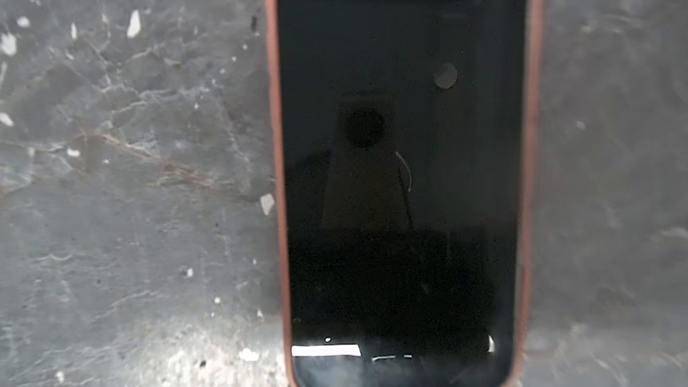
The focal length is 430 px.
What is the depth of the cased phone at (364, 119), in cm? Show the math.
Real size ≈ 8.2 cm
Edge pixels: (272, 122), (536, 116)
Size in pixels = √((536 − 272)² + (122 − 116)²) = 264 px
Depth = focal length × real size / size in pixels = 430 × 8.2 / 264 = 13.4 cm
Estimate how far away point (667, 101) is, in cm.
13.5
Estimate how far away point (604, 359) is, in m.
0.146
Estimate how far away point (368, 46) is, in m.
0.128
